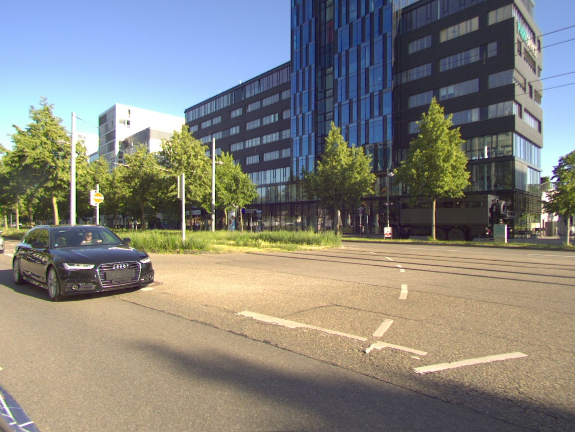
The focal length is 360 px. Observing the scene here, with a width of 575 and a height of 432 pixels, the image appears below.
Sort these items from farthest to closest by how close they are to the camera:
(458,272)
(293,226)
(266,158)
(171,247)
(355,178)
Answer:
(266,158), (293,226), (355,178), (171,247), (458,272)

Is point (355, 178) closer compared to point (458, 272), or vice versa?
point (458, 272)

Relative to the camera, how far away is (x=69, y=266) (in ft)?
23.1

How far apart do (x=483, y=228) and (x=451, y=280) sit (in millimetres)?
23497

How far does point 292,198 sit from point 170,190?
96.4 feet

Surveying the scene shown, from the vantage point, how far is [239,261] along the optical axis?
1342 cm

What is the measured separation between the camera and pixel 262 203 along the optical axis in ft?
217

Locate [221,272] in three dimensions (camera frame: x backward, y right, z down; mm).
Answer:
(-10700, -1987, 1640)

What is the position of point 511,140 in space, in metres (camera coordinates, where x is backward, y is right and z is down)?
(-42.06, 25.92, -8.43)

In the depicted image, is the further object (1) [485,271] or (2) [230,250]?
(2) [230,250]

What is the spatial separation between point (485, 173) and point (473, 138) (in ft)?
13.1

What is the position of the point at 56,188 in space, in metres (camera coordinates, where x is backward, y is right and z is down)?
(-28.40, -18.53, -2.10)

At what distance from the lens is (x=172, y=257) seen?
15701 mm

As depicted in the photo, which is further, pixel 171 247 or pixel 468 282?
pixel 171 247

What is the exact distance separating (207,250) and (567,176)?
880 inches

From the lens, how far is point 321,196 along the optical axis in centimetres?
3803

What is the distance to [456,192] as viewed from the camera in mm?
28224

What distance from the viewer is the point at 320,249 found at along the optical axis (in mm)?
18945

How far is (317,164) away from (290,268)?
2496 cm

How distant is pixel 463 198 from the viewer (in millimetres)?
29939

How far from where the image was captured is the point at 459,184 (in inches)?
1098

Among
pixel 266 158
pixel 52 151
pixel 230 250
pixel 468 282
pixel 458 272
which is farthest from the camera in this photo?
pixel 266 158

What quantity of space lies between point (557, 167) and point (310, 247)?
699 inches
